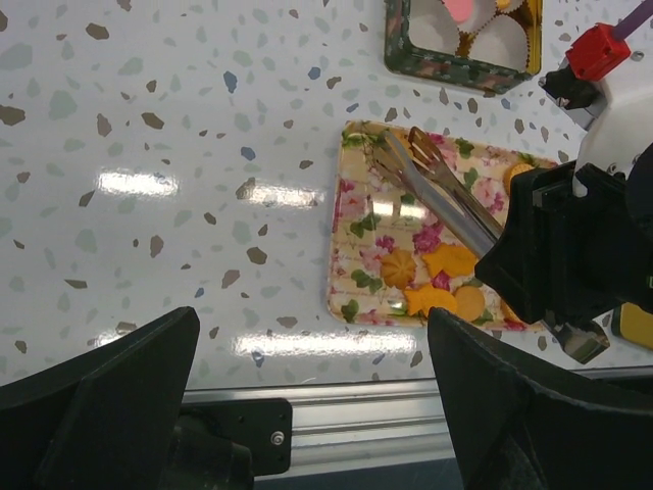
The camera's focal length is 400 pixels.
**Should the robot shift its gripper right or left to close the space between the gripper and the tray at column 380, row 218?**
right

**With the orange cookie at column 470, row 298 as the fixed target, is the tray at column 380, row 218 moved down or up in the image?**
down

**Left or right: which lateral move takes the gripper toward the orange cookie at column 470, row 298?**
right

